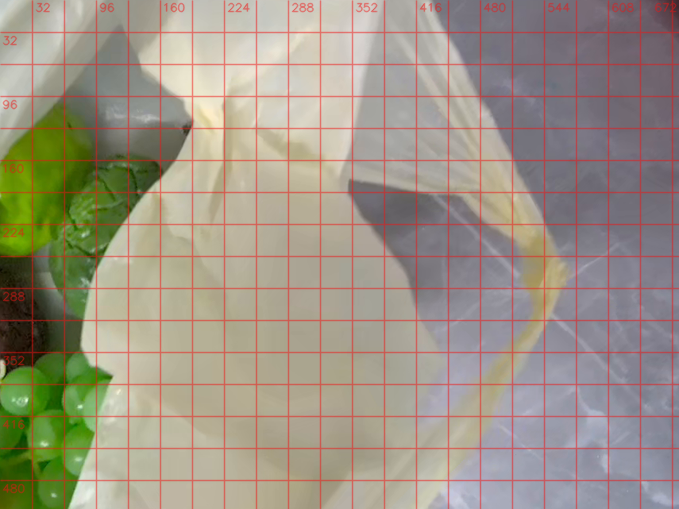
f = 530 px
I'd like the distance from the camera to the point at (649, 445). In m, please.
0.273 m
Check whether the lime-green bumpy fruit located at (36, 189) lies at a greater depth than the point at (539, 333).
nope
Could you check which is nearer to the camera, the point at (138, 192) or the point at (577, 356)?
the point at (138, 192)
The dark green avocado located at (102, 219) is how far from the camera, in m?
0.209 m
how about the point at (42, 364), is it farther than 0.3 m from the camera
nope
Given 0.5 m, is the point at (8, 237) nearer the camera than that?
yep
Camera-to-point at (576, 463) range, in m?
0.267 m
